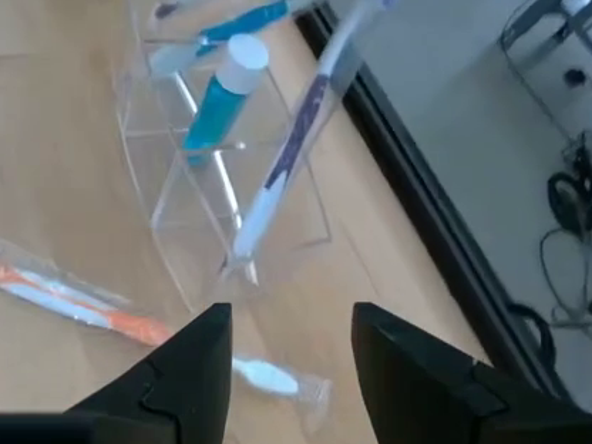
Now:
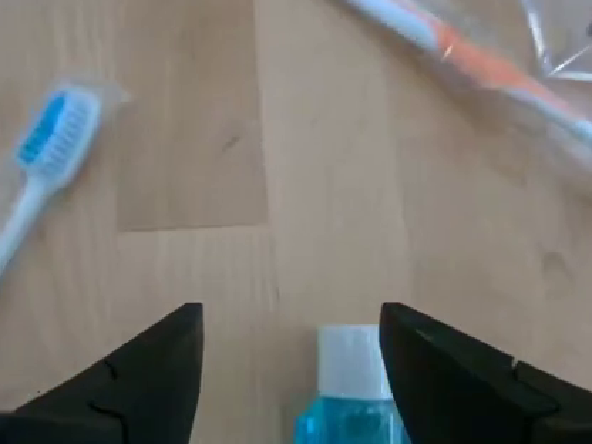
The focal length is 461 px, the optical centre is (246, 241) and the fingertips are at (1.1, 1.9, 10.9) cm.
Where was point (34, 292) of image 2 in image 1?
out of view
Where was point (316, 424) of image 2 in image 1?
out of view
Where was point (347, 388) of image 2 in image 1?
out of view
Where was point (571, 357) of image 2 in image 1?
out of view
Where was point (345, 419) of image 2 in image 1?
out of view
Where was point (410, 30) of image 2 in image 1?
[94, 320]
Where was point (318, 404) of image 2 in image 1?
out of view
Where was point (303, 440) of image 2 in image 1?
out of view
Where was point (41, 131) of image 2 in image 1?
out of view
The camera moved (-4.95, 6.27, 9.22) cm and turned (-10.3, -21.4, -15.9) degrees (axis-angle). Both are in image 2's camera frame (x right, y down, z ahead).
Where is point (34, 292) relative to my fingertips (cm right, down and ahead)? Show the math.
Match in image 1: out of view, so can't triangulate
Depth: about 13.9 cm
Right of the camera = (x - centre x) * depth / focal length = (34 - 246) * 13.9 / 461 = -6.4 cm
Down from the camera = (y - centre y) * depth / focal length = (292 - 241) * 13.9 / 461 = 1.5 cm
From the fingertips = (right, down, depth) - fingertips = (-6.4, 1.5, 13.9) - (1.1, 1.9, 10.9) = (-7.5, -0.4, 3.0) cm
Between the fingers? no
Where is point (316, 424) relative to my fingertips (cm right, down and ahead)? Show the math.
Match in image 1: out of view, so can't triangulate
Depth: about 12.6 cm
Right of the camera = (x - centre x) * depth / focal length = (316 - 246) * 12.6 / 461 = 1.9 cm
Down from the camera = (y - centre y) * depth / focal length = (424 - 241) * 12.6 / 461 = 5.0 cm
From the fingertips = (right, down, depth) - fingertips = (1.9, 5.0, 12.6) - (1.1, 1.9, 10.9) = (0.8, 3.1, 1.7) cm
Between the fingers? no
